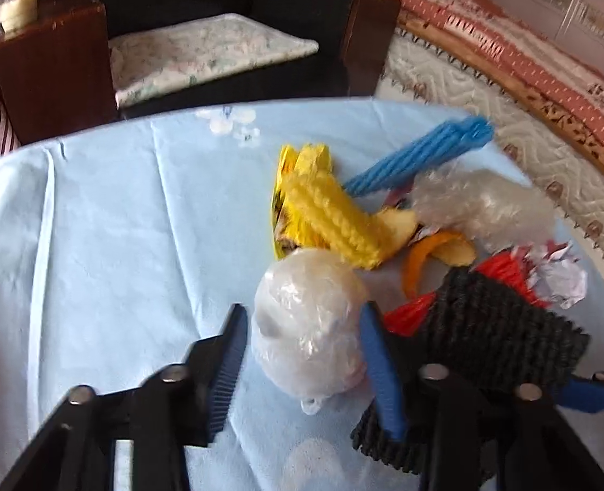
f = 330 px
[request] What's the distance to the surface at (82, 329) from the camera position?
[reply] 0.144 meters
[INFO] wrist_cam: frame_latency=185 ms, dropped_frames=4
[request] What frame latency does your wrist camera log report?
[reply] 185 ms
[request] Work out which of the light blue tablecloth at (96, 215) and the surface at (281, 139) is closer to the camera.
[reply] the light blue tablecloth at (96, 215)
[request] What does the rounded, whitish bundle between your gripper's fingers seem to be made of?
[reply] Thin, translucent plastic.
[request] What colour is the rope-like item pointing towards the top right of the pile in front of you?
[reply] The rope-like item is blue.
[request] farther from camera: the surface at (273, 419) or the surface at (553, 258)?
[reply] the surface at (553, 258)
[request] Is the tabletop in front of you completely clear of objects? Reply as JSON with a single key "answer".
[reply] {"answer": "no"}
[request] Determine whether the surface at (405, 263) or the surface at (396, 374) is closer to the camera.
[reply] the surface at (396, 374)
